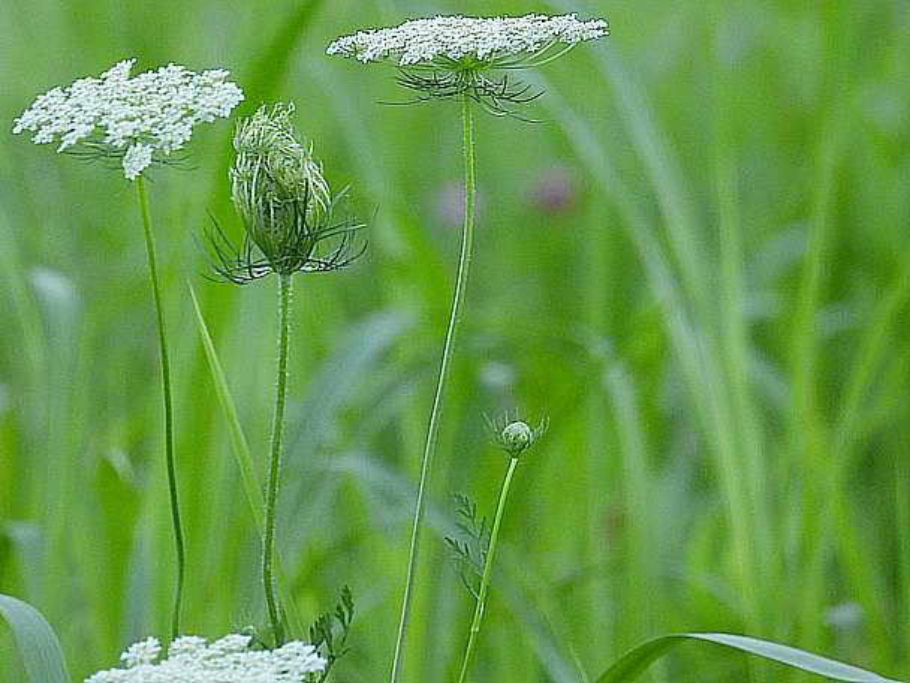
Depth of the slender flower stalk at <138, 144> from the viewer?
27.2 inches.
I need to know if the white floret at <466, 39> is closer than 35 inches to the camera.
Yes.
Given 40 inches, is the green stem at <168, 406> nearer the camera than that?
Yes.
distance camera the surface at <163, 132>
26.9 inches.
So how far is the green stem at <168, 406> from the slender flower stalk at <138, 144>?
3.2 inches.
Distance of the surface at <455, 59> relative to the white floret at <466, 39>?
0.3 inches.
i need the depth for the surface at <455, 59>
27.2 inches.
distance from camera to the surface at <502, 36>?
26.9 inches.
